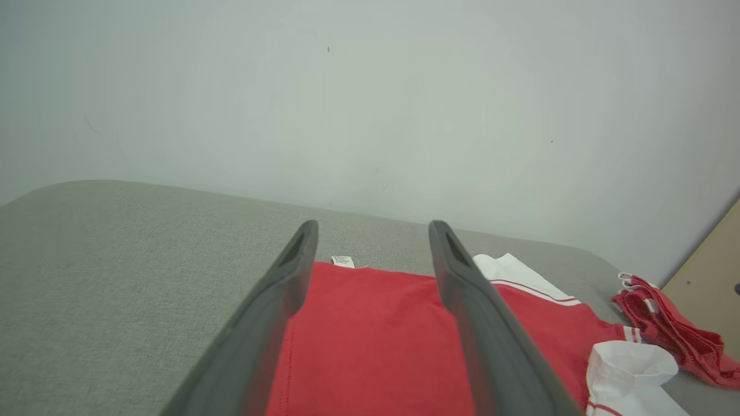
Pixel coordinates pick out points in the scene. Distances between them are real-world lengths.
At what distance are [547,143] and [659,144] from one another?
370mm

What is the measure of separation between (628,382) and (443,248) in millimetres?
305

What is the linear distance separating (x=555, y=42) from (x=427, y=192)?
41.3 centimetres

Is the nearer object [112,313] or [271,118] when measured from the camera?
[112,313]

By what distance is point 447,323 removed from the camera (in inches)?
10.97

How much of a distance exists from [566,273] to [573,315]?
0.499 ft

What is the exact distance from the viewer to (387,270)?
32.6 cm

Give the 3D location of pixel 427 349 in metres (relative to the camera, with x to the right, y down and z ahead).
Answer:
(0.055, 0.135, 0.250)

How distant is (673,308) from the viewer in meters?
0.35

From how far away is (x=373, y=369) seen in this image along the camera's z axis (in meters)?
0.22

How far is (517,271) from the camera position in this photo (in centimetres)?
42.1

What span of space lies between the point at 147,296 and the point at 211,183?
381 millimetres

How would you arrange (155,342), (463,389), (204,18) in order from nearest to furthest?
(155,342) < (463,389) < (204,18)

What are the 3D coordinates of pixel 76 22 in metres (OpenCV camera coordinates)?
(-0.469, -0.286, 0.425)

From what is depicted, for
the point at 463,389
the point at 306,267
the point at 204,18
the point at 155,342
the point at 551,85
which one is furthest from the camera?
the point at 551,85

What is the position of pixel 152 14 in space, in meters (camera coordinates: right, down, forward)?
(-0.348, -0.301, 0.441)

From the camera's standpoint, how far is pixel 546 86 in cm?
60.7

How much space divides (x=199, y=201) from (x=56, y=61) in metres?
0.37

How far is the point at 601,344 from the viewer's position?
280mm

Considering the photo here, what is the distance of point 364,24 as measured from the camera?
499 mm

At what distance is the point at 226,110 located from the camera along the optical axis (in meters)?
0.52

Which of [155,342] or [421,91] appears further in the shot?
[421,91]

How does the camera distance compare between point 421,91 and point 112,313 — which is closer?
point 112,313
